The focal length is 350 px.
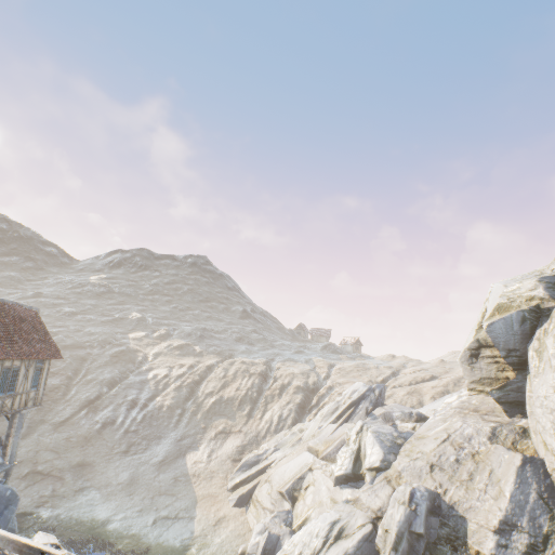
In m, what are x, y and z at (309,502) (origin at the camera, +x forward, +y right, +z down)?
(24.31, 2.30, 16.38)

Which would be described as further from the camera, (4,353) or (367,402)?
(367,402)

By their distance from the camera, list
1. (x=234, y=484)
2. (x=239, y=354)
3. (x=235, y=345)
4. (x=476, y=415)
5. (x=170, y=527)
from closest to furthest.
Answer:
1. (x=476, y=415)
2. (x=170, y=527)
3. (x=234, y=484)
4. (x=239, y=354)
5. (x=235, y=345)

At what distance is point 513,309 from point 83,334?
62968mm

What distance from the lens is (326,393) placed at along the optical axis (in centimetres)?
4751

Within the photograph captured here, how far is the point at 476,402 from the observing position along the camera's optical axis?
24363mm

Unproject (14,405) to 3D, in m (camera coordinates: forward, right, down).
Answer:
(17.56, -14.31, 7.00)

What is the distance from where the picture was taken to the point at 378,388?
3249 cm

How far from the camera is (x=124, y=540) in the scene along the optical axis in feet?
76.3

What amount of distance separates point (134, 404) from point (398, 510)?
3479 cm

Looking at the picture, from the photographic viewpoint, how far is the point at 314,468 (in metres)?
27.3

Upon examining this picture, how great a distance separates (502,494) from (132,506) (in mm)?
26778

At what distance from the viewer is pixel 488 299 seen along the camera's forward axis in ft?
87.8

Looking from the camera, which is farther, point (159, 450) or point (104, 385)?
point (104, 385)

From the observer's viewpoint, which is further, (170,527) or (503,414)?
(170,527)

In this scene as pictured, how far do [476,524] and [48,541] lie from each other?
742 inches

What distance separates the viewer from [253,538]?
22957mm

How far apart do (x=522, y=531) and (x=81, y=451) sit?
1424 inches

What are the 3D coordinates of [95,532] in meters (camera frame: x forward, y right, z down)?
(23.71, -13.46, 18.96)

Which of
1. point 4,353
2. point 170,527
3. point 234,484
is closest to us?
point 4,353

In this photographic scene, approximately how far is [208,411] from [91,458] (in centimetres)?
1433

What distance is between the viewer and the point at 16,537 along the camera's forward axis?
12.8ft

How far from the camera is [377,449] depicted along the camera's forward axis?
79.1 feet
